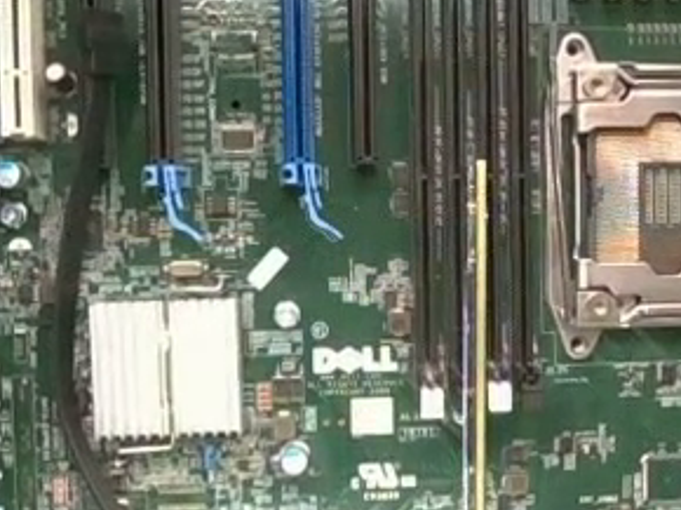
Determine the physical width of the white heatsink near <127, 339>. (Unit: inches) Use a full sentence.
The real-world width of the white heatsink near <127, 339> is close to 0.9in.

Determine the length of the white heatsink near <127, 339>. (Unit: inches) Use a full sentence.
Along its longest axis, the white heatsink near <127, 339> measures 1.7in.

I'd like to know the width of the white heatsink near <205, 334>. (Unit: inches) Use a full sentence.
The white heatsink near <205, 334> is approximately 0.8in in width.

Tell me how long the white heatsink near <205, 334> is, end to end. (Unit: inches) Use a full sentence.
Along its longest axis, the white heatsink near <205, 334> measures 1.6in.

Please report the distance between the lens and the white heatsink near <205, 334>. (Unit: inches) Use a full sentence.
The camera depth at the white heatsink near <205, 334> is 11.1in.

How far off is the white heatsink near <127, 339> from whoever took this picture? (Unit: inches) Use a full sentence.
Relative to the camera, the white heatsink near <127, 339> sits at a depth of 11.0in.

